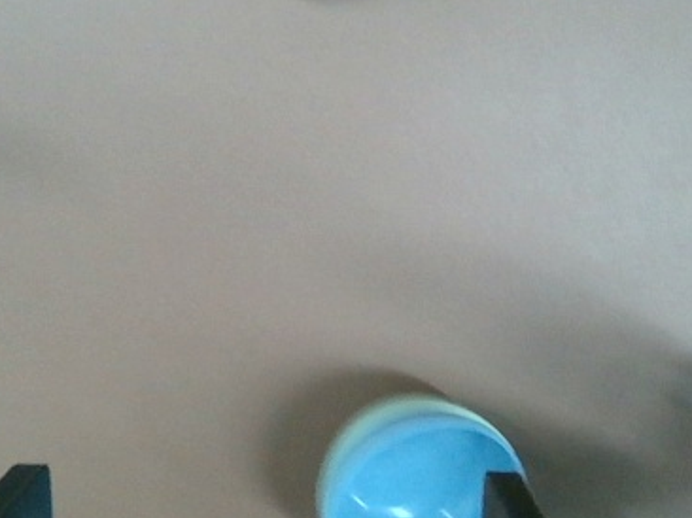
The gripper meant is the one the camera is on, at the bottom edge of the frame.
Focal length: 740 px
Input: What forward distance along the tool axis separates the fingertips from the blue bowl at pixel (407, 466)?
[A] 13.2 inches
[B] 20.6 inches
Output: A
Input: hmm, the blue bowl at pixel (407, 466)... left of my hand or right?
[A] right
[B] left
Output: A
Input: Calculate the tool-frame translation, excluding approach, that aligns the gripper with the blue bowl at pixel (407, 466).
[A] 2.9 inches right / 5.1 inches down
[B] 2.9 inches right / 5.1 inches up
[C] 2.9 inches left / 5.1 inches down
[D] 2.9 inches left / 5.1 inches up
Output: A
